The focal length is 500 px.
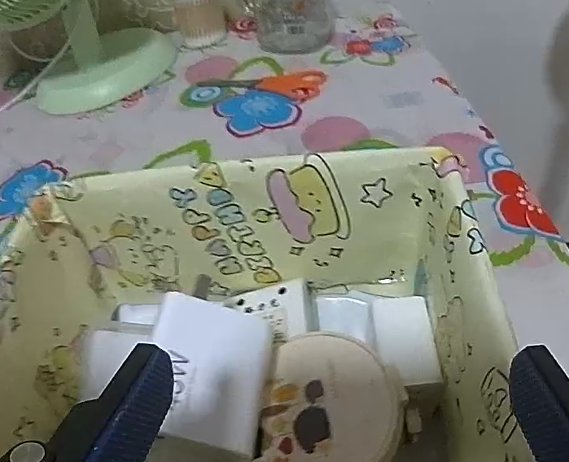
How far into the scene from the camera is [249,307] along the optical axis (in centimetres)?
24.8

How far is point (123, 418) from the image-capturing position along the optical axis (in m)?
0.090

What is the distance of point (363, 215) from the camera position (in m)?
0.225

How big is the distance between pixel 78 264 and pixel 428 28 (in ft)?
1.944

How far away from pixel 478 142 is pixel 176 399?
0.301 metres

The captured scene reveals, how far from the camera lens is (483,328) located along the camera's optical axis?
0.148 m

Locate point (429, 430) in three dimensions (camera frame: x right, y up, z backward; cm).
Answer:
(6.1, -8.8, -20.0)

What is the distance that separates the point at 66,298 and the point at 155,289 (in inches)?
2.00

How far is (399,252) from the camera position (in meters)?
0.240

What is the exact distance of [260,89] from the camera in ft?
1.498

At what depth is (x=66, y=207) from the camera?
0.225 m

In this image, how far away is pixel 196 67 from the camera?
0.512 m

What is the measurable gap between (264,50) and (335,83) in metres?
0.112

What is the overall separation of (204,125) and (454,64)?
1.457ft

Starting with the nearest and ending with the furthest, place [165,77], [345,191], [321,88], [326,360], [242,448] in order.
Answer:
[242,448], [326,360], [345,191], [321,88], [165,77]

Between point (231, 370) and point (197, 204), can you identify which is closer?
point (231, 370)

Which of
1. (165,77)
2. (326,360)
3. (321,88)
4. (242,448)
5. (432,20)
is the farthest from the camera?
(432,20)

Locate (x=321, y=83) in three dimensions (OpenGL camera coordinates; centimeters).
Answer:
(3.3, 13.7, -45.3)

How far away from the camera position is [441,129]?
37.9 cm

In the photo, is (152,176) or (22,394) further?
(152,176)

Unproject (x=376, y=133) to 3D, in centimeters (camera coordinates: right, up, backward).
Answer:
(7.2, 7.6, -38.5)

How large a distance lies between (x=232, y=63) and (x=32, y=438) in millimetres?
422

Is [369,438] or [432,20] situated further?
[432,20]
